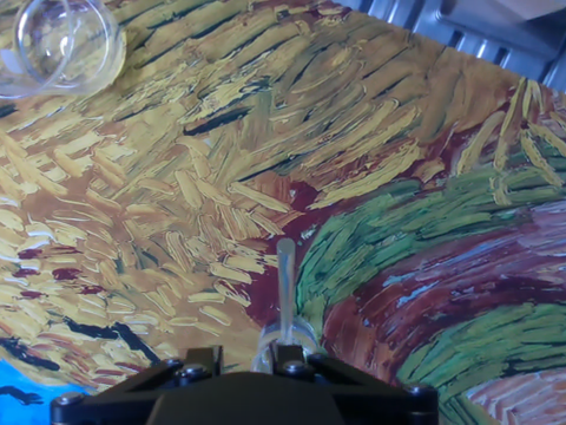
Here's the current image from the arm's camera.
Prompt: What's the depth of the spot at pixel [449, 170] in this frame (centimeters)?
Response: 46.7 cm

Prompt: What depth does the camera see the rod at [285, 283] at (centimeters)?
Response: 48.5 cm

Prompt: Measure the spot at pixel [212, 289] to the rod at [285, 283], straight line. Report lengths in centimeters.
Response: 7.0 cm

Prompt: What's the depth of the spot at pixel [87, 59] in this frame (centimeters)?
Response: 44.3 cm

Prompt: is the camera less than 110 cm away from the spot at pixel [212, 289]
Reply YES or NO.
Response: YES

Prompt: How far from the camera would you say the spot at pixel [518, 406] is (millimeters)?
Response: 510 mm

